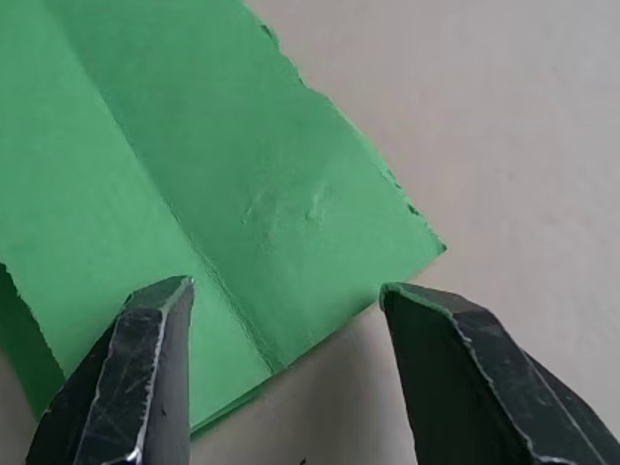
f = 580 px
What's the camera depth reading for the spot at pixel (114, 236)? Tell me briefly. Answer: The spot at pixel (114, 236) has a depth from the camera of 11.2 centimetres.
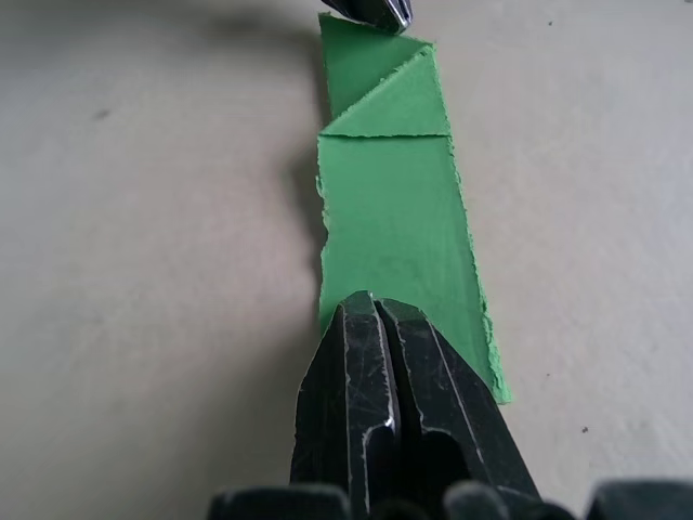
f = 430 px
What's the camera depth reading for the spot at pixel (212, 229)? Tell me briefly. Answer: The spot at pixel (212, 229) has a depth from the camera of 12.1 centimetres.
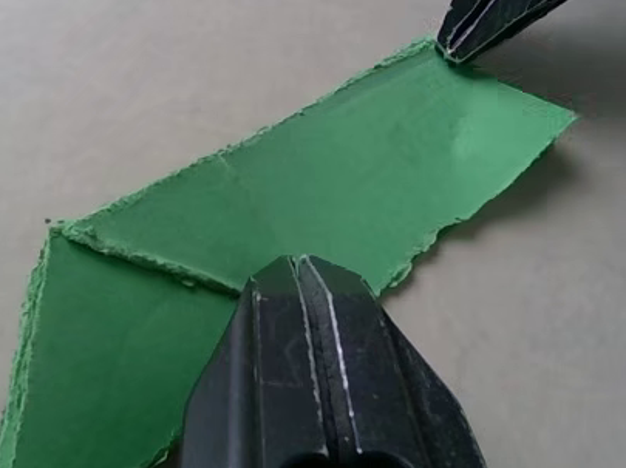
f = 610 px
What's the camera depth reading for the spot at pixel (25, 436)? Tell me briefly. Answer: The spot at pixel (25, 436) has a depth from the camera of 7.7 centimetres.
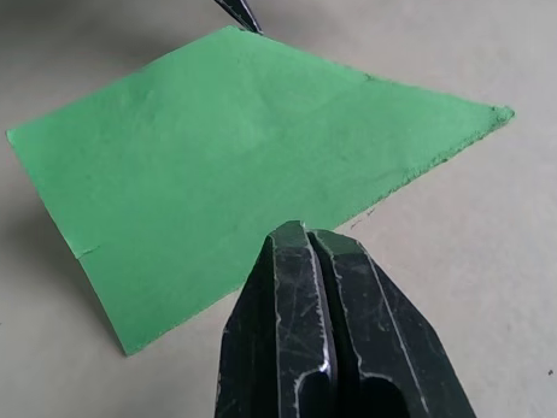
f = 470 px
What's the camera depth reading for the spot at pixel (207, 118)? Tell me briefly. Answer: The spot at pixel (207, 118) has a depth from the camera of 15.0 centimetres.
